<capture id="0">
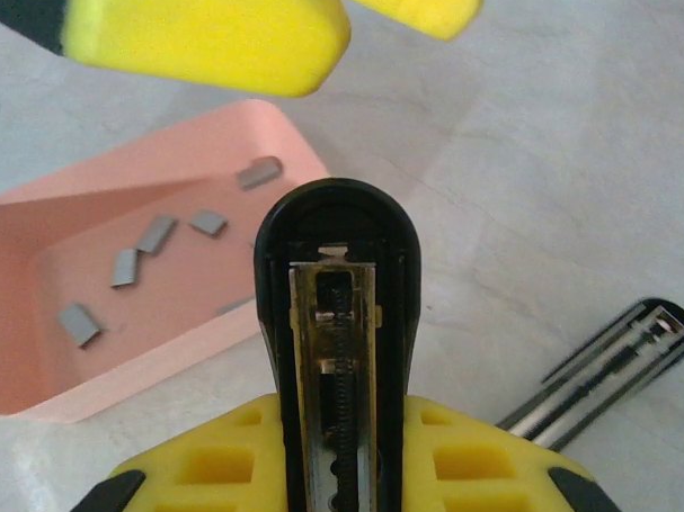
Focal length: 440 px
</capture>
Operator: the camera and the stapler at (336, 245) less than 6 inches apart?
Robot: yes
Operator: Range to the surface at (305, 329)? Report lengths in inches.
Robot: 2.8
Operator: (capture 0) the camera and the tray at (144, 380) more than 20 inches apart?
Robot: no
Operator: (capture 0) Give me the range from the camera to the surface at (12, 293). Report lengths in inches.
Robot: 9.1
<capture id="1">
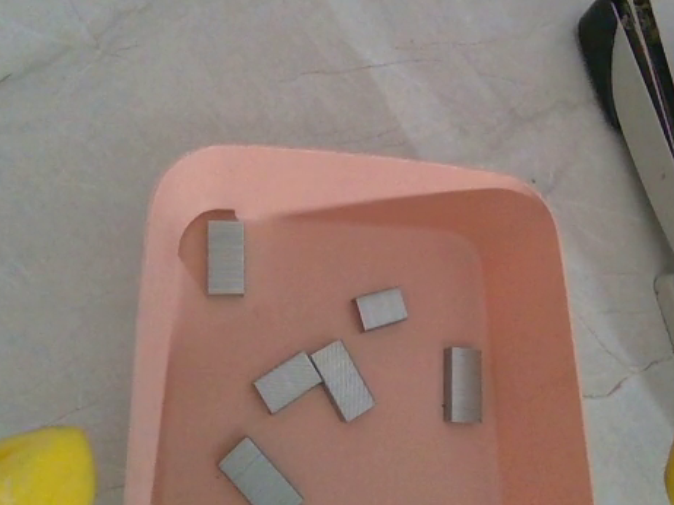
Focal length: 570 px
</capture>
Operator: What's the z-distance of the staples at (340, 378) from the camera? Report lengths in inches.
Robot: 7.7
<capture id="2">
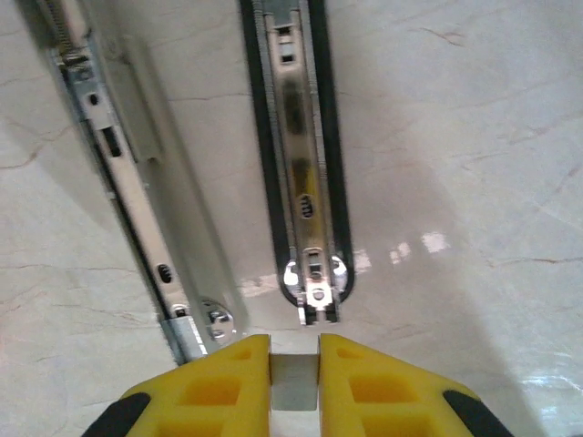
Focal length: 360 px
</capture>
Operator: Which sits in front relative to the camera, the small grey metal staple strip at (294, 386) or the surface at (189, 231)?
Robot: small grey metal staple strip at (294, 386)
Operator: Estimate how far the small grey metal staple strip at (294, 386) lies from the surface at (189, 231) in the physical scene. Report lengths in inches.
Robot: 3.9
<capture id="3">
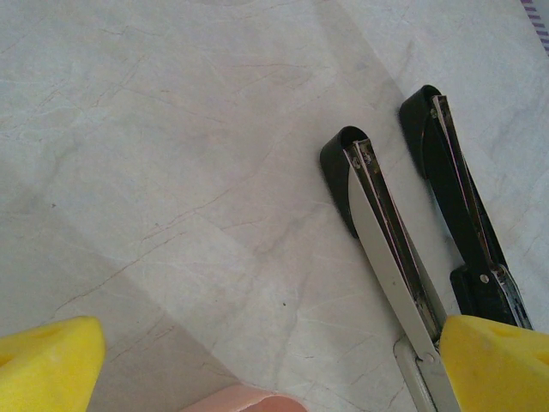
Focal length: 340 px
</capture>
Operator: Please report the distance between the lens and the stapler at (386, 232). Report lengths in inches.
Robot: 7.8
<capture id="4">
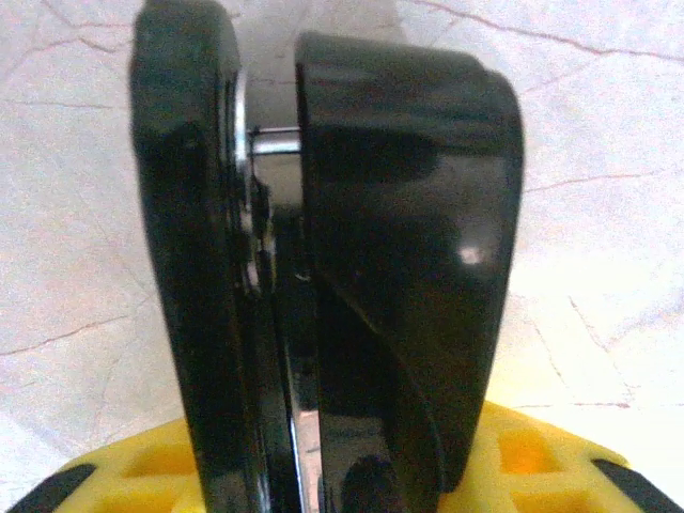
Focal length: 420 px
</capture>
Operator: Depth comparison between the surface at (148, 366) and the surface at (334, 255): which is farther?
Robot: surface at (148, 366)
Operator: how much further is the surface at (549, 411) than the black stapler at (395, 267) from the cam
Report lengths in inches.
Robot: 1.7
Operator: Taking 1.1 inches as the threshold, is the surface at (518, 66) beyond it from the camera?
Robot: yes
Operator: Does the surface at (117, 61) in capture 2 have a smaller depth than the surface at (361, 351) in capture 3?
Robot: yes
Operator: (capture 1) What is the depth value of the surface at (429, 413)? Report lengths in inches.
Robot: 8.1
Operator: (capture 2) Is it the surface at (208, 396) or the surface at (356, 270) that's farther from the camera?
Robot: surface at (356, 270)
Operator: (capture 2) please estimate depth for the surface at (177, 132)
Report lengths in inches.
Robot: 6.1
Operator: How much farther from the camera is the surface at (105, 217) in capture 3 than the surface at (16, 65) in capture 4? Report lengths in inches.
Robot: 3.7
